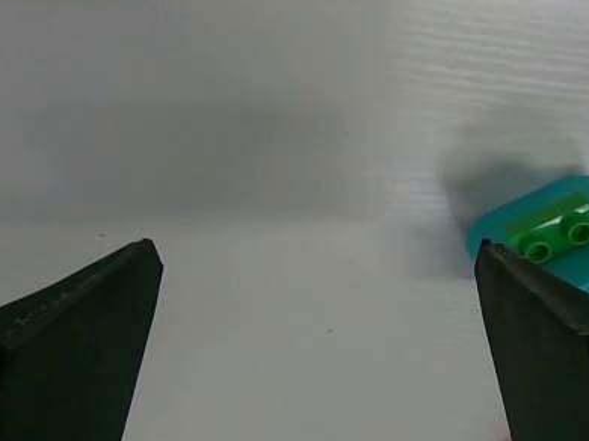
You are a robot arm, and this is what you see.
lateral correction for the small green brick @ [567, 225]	Right
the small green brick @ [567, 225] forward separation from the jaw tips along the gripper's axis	3.8cm
